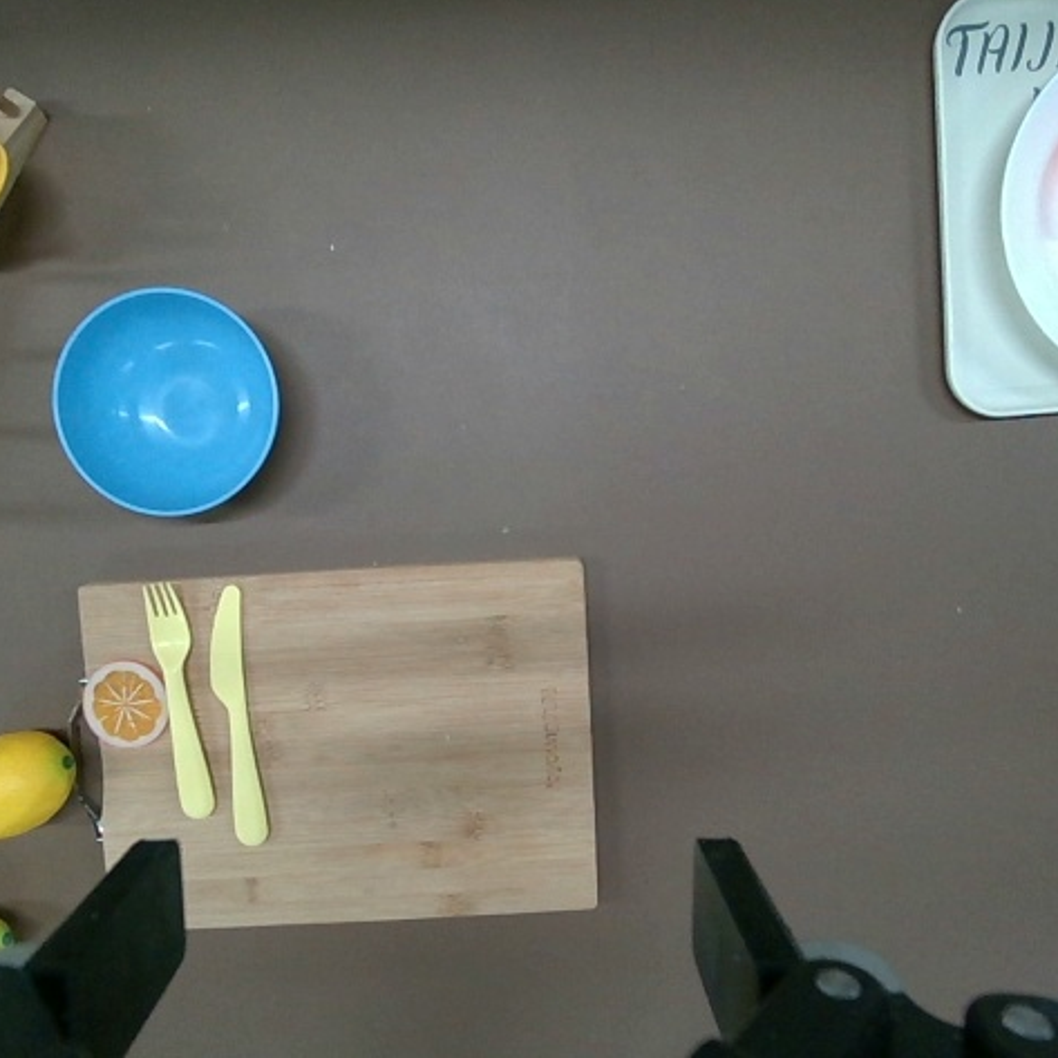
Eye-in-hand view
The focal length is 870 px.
Let's figure out how wide the orange at <121, 705> is. In m, please.
About 0.053 meters.

